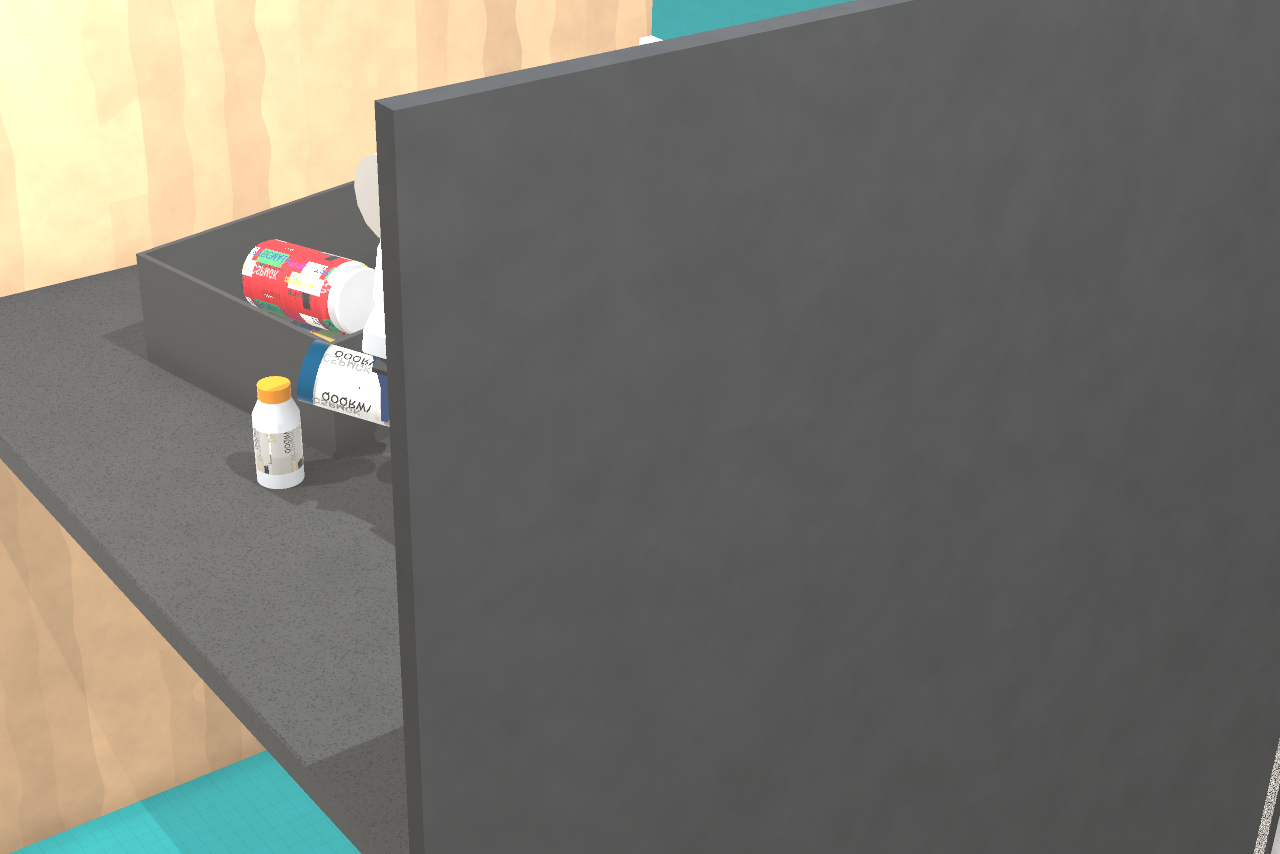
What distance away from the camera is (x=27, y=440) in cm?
183.5

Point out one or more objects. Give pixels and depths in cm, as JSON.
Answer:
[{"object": "jar", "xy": [309, 286], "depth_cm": 183.0}]

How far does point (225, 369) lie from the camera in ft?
6.21

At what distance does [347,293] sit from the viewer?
181.7cm

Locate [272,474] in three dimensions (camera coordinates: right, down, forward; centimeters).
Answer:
(-33.6, 4.3, 175.8)

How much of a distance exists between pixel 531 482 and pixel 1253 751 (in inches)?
41.87

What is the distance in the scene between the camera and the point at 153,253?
6.366 ft

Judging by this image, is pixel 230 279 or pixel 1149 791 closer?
pixel 1149 791

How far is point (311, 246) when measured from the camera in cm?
209.8

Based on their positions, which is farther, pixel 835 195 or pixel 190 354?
pixel 190 354

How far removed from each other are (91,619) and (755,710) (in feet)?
3.98

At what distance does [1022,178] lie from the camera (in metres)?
1.35

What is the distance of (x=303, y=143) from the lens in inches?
89.46

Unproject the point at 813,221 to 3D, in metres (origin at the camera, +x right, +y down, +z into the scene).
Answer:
(0.112, -0.133, 1.240)

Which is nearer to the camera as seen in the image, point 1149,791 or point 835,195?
point 835,195

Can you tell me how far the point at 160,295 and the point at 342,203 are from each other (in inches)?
10.44

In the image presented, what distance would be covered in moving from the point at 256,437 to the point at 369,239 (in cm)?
46.9

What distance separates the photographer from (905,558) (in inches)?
56.99
